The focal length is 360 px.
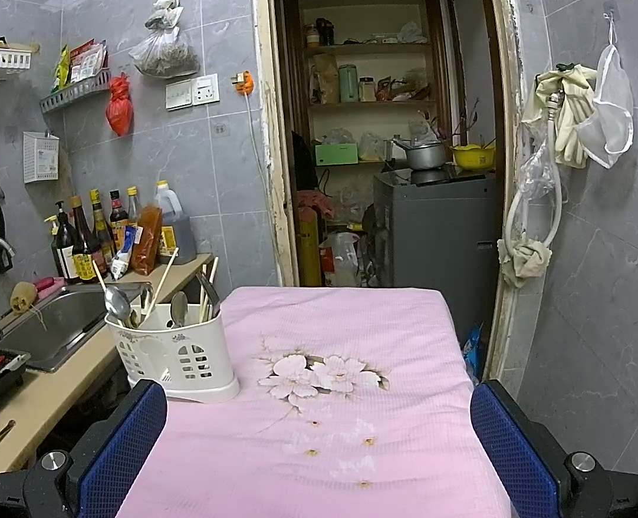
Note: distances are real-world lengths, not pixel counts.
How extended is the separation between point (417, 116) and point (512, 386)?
5.605ft

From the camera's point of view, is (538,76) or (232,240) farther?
(232,240)

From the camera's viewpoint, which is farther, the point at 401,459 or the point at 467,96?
the point at 467,96

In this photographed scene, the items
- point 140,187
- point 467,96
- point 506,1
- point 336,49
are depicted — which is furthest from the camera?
point 336,49

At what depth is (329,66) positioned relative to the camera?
80.25 inches

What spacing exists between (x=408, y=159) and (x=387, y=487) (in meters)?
1.543

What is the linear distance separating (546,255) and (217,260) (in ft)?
3.203

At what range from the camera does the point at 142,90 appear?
0.943m

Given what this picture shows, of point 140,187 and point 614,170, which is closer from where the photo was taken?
point 614,170

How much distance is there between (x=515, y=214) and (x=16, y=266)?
1.423 metres

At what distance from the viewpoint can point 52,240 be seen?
0.965m

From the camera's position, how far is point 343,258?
6.517 ft

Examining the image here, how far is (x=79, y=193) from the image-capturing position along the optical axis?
1.071m

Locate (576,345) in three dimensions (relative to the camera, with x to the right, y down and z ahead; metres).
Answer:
(0.703, 0.223, 0.782)

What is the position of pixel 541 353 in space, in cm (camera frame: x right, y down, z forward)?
(73.5, 30.3, 100.5)

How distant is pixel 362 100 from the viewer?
2.082 m

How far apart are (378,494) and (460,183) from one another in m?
1.249

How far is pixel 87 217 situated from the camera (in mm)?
1075

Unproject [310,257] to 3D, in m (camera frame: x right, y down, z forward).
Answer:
(-0.046, -0.007, 1.972)

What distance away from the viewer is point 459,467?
32.1cm

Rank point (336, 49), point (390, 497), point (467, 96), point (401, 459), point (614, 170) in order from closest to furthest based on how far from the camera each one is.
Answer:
point (390, 497)
point (401, 459)
point (614, 170)
point (467, 96)
point (336, 49)

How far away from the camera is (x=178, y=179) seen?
103.2 cm

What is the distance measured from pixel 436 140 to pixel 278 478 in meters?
2.012
